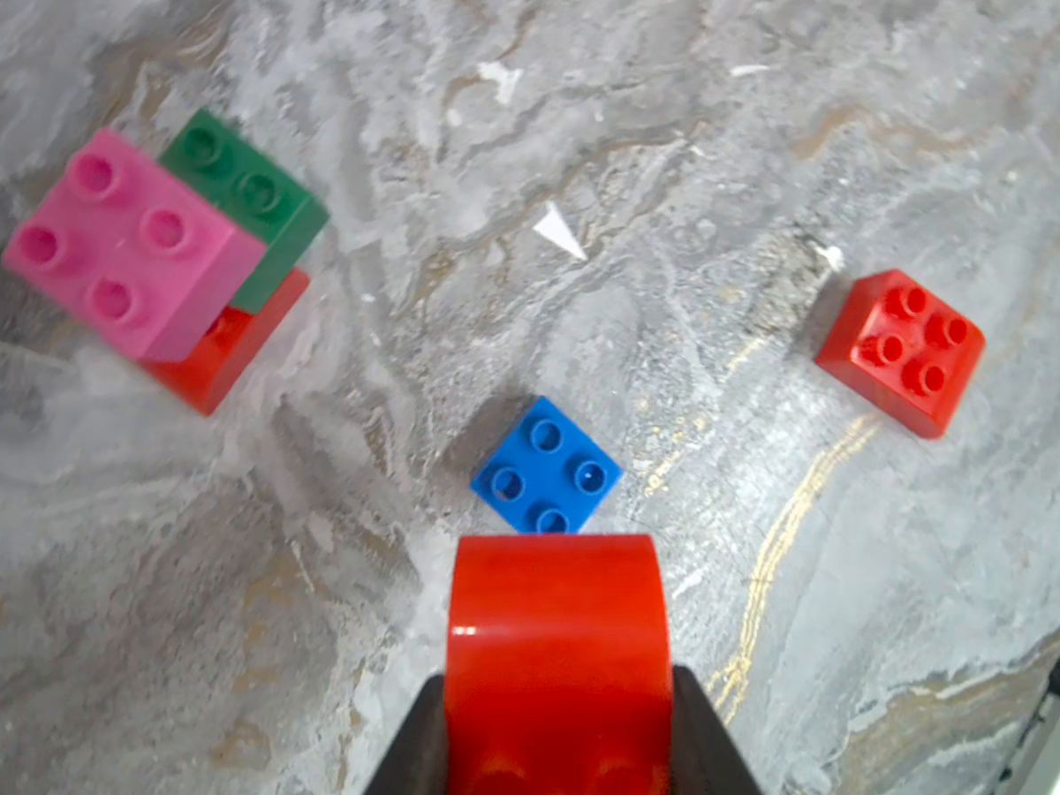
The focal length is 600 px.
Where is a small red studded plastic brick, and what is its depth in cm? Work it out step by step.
Location: (900, 349)
Edge pixels: (844, 307), (963, 390)
Size in pixels = √((963 - 844)² + (390 - 307)²) = 145 px
True size ≈ 4.4 cm
Distance = focal length × true size / size in pixels = 600 × 4.4 / 145 = 18.2 cm
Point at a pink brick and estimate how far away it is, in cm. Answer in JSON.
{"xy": [128, 249], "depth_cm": 11.6}
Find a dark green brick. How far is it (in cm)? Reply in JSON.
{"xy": [234, 183], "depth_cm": 13.7}
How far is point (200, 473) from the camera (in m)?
0.168
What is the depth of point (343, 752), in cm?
17.0
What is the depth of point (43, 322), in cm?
16.4
